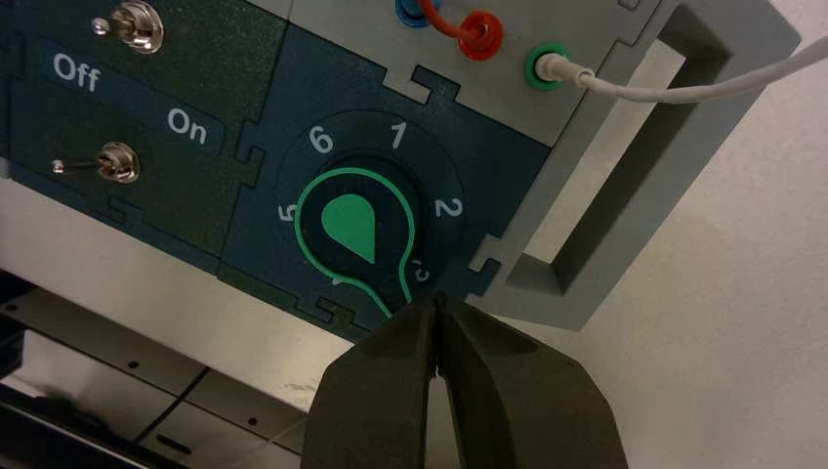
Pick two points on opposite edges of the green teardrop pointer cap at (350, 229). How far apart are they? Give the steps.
Real size ~ 1.7 cm
Edge pixels: (323, 229), (375, 229)
Apparent size = 375 - 323 = 52 px
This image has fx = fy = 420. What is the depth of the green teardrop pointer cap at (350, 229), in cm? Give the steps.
Distance from the camera = focal length * real size / apparent size = 420 * 1.7 / 52 = 13.7 cm
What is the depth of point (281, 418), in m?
0.481
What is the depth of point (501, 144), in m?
0.142
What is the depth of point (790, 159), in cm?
20.7
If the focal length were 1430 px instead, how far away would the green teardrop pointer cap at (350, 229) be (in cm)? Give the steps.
Distance from the camera = focal length * real size / apparent size = 1430 * 1.7 / 52 = 46.8 cm
